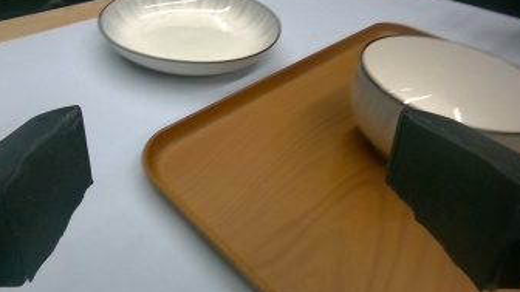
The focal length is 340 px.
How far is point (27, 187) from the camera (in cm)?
6.4
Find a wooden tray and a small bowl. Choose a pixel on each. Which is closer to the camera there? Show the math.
Wooden tray: pixel (263, 166), depth ≈ 23.4 cm
Small bowl: pixel (195, 31), depth ≈ 37.8 cm
Comparison: 23.4 < 37.8
Closer: wooden tray
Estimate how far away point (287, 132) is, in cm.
26.3
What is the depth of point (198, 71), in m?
0.29
